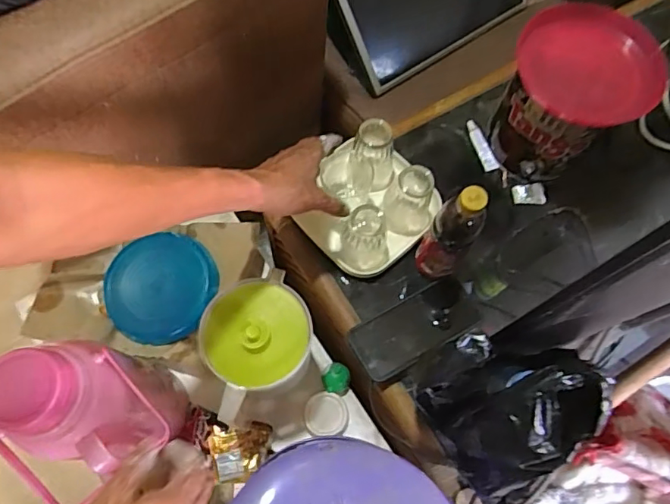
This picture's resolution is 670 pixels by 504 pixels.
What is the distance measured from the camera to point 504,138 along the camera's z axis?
2.454 ft

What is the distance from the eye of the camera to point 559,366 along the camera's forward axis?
402 millimetres

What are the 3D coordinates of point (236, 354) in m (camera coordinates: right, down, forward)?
(-0.121, 0.125, 0.636)

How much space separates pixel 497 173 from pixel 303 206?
348 millimetres

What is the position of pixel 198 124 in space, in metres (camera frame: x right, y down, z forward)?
(-0.207, -0.192, 0.788)

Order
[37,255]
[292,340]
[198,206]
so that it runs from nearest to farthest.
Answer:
[37,255], [198,206], [292,340]

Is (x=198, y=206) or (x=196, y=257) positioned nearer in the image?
(x=198, y=206)

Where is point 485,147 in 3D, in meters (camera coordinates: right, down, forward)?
(0.226, -0.156, 0.783)

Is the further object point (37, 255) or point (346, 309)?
point (346, 309)

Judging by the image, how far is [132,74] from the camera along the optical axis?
631 millimetres

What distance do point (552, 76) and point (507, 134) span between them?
0.108 meters

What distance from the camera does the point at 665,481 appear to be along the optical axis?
77.6 centimetres

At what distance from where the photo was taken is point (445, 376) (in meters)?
0.447

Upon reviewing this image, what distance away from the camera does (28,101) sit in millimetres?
556

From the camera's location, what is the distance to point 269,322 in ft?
2.114

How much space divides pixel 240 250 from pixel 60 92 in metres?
0.363

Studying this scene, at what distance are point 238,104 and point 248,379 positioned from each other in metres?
0.443

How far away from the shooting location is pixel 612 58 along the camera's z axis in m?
0.633

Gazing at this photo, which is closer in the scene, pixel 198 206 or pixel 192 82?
pixel 198 206

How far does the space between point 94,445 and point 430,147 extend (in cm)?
59.3

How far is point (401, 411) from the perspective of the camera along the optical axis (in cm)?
65.3

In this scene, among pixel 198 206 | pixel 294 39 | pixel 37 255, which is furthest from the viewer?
pixel 294 39

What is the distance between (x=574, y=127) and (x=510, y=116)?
0.089 meters
